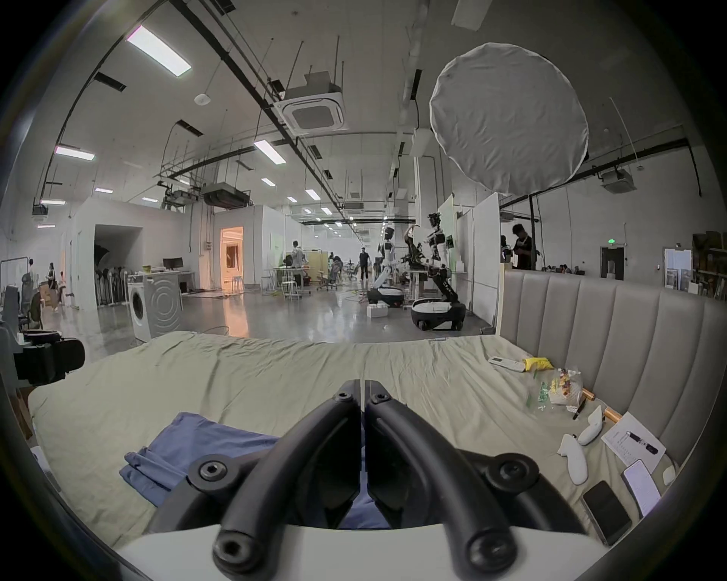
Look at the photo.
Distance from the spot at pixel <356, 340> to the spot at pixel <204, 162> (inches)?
Roughly 230.9 inches
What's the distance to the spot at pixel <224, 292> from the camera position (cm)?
Roughly 576.3 centimeters
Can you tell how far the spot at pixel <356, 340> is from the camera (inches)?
Roughly 97.7 inches
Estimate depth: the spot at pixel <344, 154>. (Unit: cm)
Roughly 619.3 centimeters
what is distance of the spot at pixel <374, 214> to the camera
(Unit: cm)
Roughly 750.3 centimeters
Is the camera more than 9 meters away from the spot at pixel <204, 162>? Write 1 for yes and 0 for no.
0
